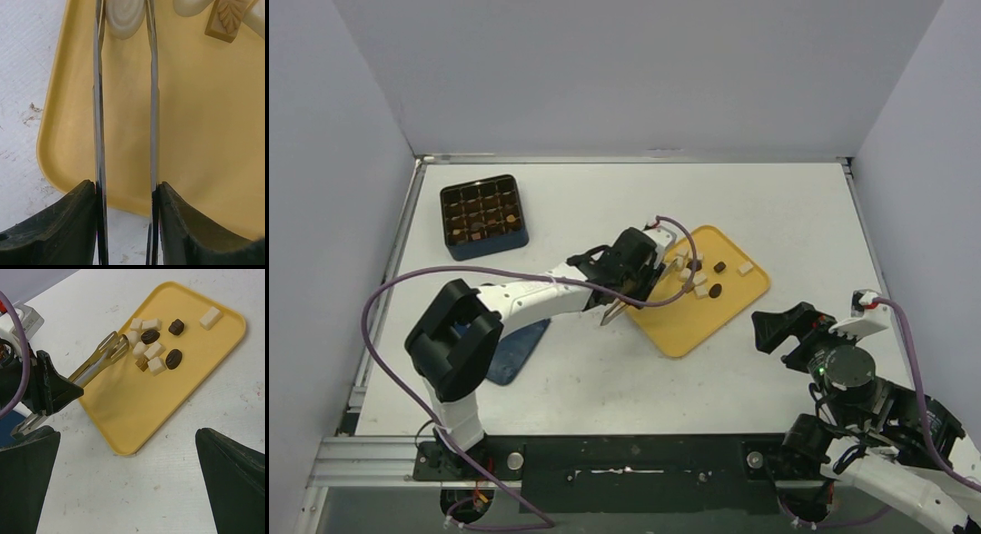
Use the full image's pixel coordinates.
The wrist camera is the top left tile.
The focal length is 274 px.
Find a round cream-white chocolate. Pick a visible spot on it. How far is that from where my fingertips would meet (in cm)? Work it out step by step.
Where the fingertips would meet: pixel (126, 185), depth ≈ 14.9 cm
Round cream-white chocolate: pixel (123, 16), depth ≈ 17.0 cm
Ahead = object depth - fingertip depth = 17.0 - 14.9 = 2.1 cm
Right of the fingertips ≈ -0.2 cm
Down from the fingertips ≈ -10.4 cm
Straight-line distance = √(ahead² + right² + down²) = √(2.1² + (-0.2)² + (-10.4)²) = 10.6 cm
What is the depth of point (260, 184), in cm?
20.7
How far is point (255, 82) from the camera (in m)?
0.194
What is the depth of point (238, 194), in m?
0.209
